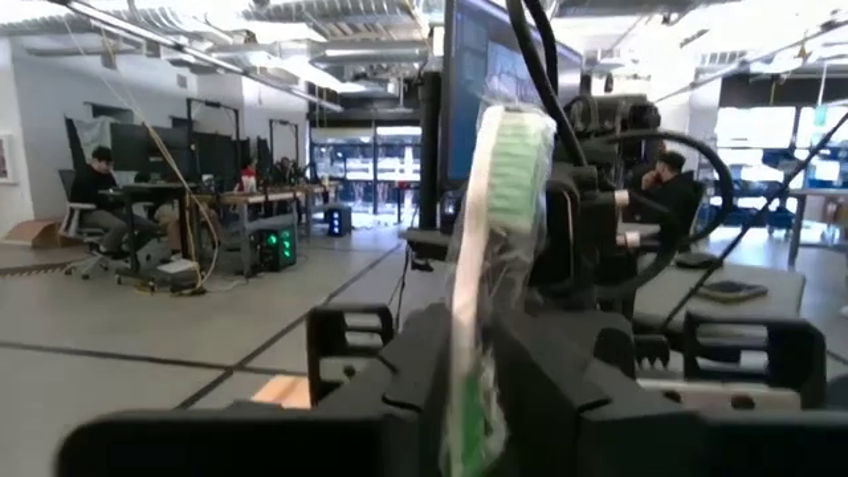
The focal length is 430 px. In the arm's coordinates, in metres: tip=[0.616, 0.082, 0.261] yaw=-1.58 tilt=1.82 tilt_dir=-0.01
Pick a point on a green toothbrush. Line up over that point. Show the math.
Green toothbrush: at (493, 198)
Spot straight below the gripper: (467, 317)
Gap right in the picture ≈ 0.007 m
Gap up in the picture ≈ 0.003 m
Picture right, in the arm's axes = (cos(yaw), sin(yaw)) = (cos(-1.58), sin(-1.58)) = (-0.009, -1.000)
Picture up, in the arm's axes = (-sin(yaw), cos(yaw)) = (1.000, -0.009)
Move = gap right · picture right + gap up · picture up = 0.007 · (-0.009, -1.000) + 0.003 · (1.000, -0.009) = (0.003, -0.007) m
Target = tip + move = (0.616, 0.082) + (0.003, -0.007) = (0.619, 0.075) m
Length of the move = √(0.003² + (-0.007)²) = 0.008 m
Lined up already (within 0.02 m)? 0.008 < 0.02, so yes
